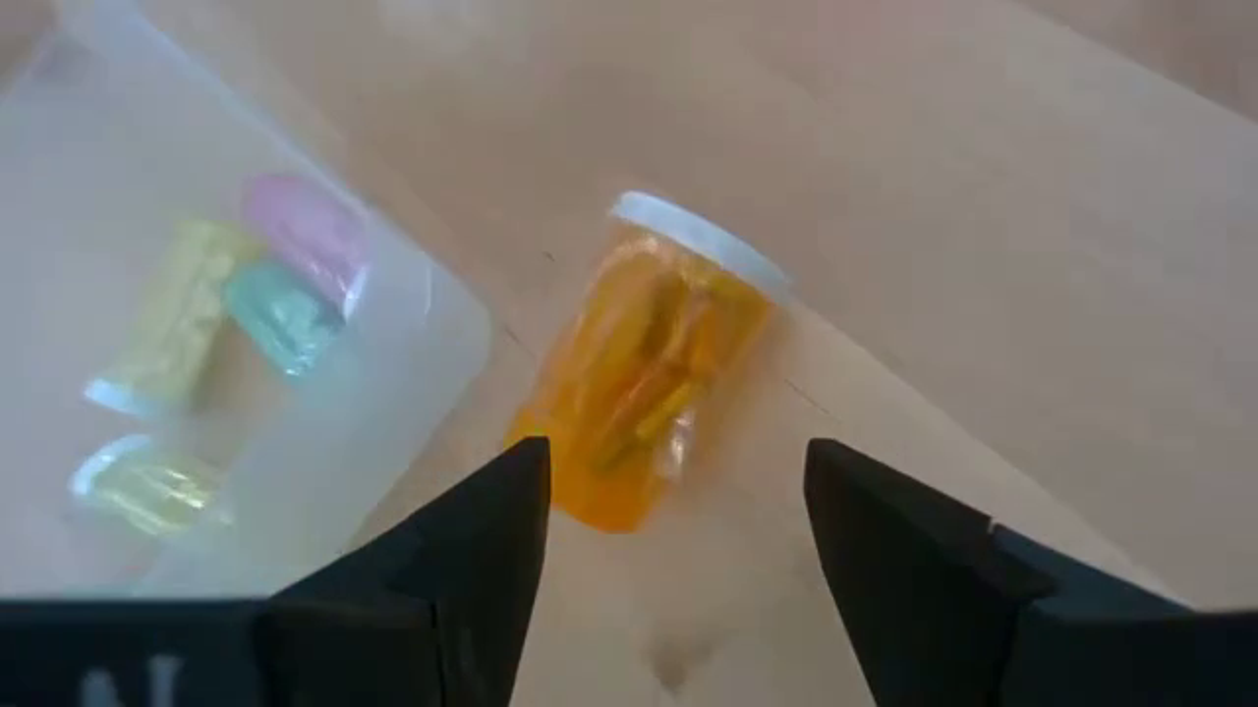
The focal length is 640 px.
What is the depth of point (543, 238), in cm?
18.9
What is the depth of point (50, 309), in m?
0.25
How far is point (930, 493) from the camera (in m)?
0.08
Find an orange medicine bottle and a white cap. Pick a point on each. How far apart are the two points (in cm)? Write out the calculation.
Orange medicine bottle: pixel (649, 374), depth ≈ 13.3 cm
White cap: pixel (698, 242), depth ≈ 13.4 cm
Difference in the image plane ≈ 3.0 cm
Depth difference = 13.4 − 13.3 = 0.1 cm
Straight-line distance = √(difference in the image plane² + depth difference²) = √(3.0² + 0.1²) = 3.0 cm
